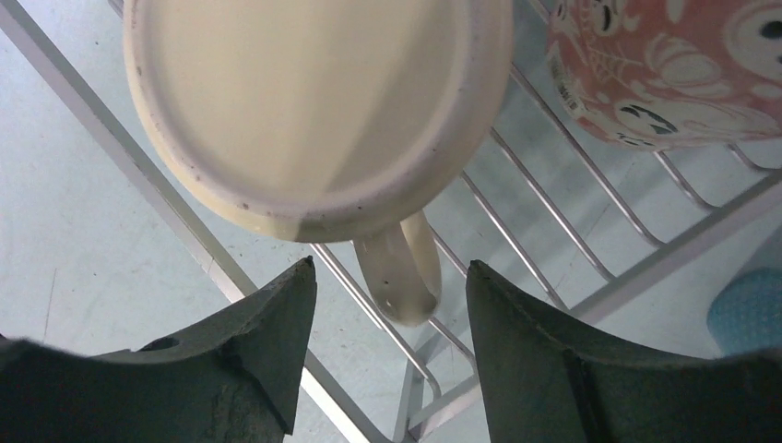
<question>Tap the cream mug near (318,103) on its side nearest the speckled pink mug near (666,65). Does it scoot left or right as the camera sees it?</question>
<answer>Left</answer>
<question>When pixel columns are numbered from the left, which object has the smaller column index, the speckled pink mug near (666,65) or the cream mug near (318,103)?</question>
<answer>The cream mug</answer>
